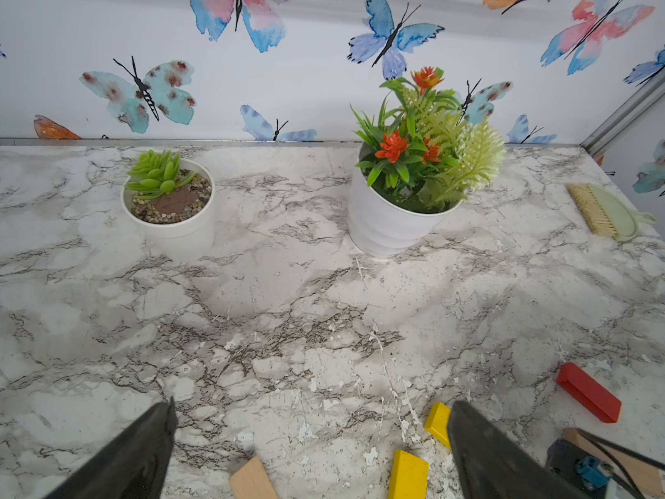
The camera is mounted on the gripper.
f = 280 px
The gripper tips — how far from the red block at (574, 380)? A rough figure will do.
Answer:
0.41 metres away.
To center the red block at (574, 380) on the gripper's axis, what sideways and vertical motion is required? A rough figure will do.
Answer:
Go 0.32 metres right and 0.19 metres down.
